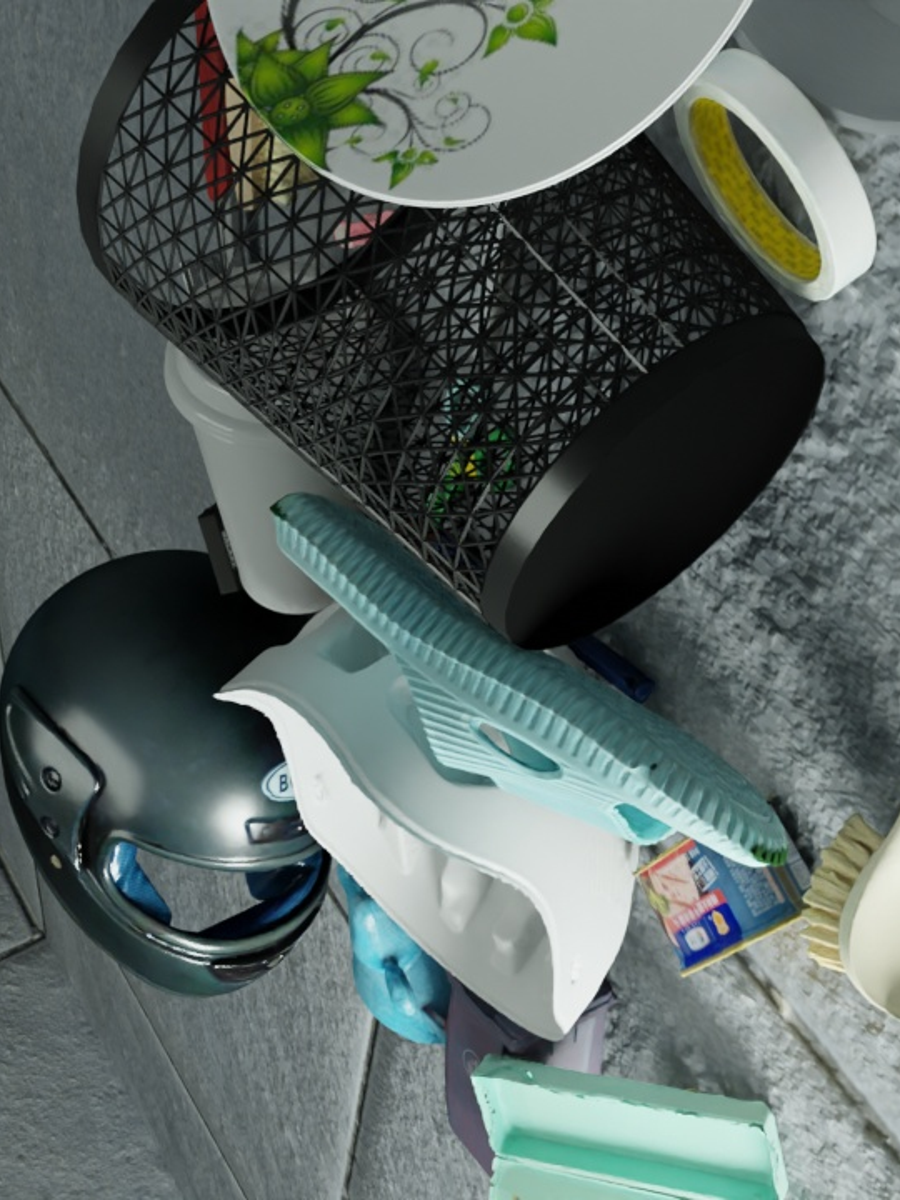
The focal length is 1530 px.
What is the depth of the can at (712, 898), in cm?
75.2
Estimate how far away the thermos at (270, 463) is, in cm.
94.8
